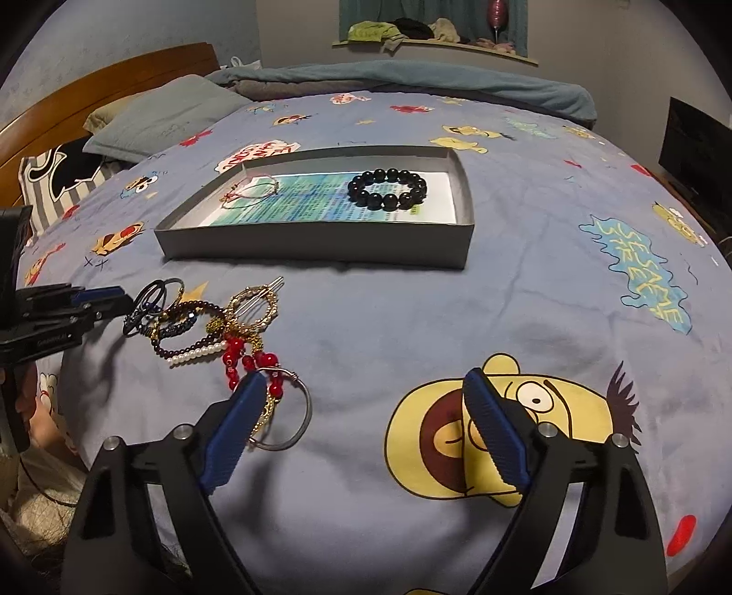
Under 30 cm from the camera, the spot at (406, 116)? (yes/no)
no

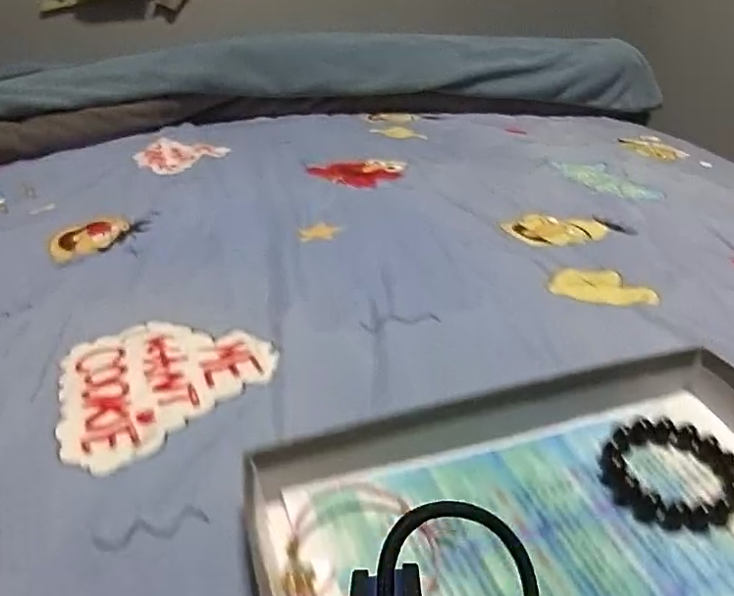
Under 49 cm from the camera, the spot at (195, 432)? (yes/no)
yes

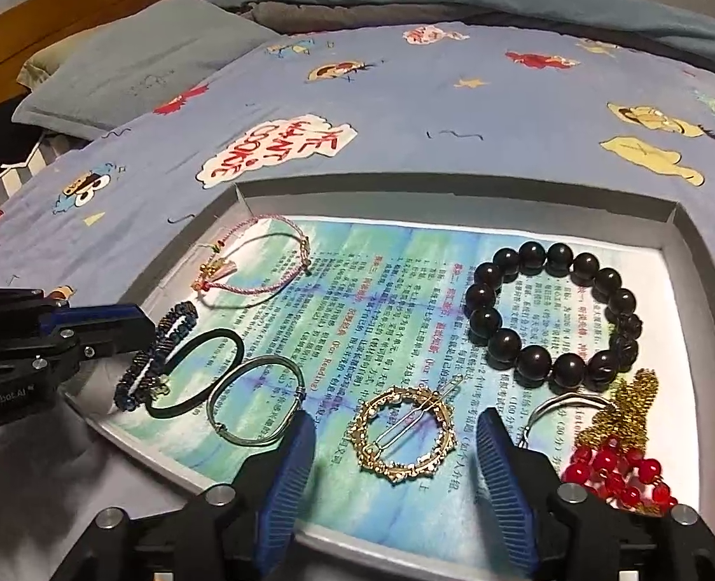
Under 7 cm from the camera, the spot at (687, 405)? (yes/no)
no

